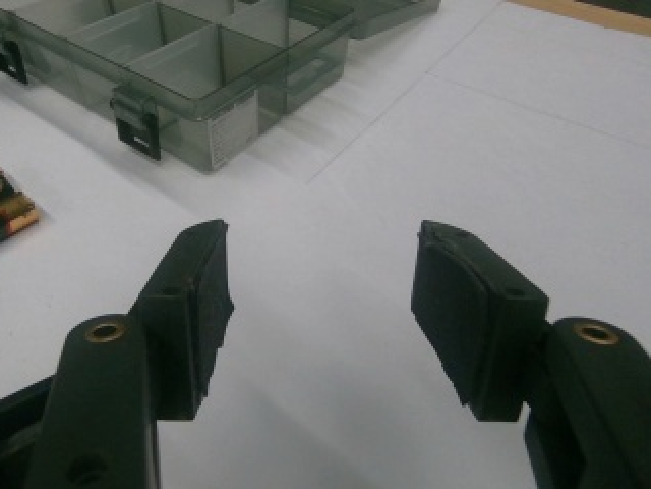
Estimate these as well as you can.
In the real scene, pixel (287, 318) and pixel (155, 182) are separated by ten centimetres, point to point.
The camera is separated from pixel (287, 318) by seventeen centimetres.
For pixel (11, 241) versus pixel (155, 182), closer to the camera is pixel (11, 241).
